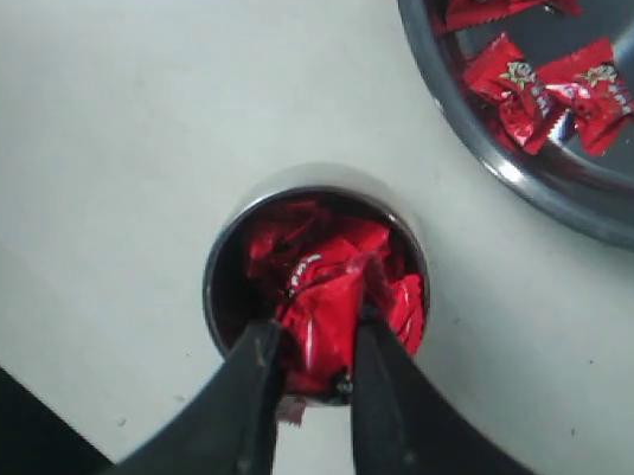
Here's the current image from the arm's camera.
(1) How much deeper does the spot at x=36, y=36 sit in the image than the spot at x=260, y=350? No need to be exact.
Solution: 14 cm
(2) From this vantage point, how far off is the spot at x=157, y=56? No need to be exact.
Solution: 24 cm
(3) In this photo, does the spot at x=516, y=76 lie less than 10 cm from the point the shot was taken from?
Solution: no
(4) Camera-to-spot at x=359, y=62 range? No need to be exact.
Solution: 23 cm
(5) How far from the camera would you say the spot at x=529, y=423 is? No need to be exact.
Solution: 26 cm
(6) Depth of the spot at x=89, y=408 from the viewer? No need to be exact.
Solution: 27 cm
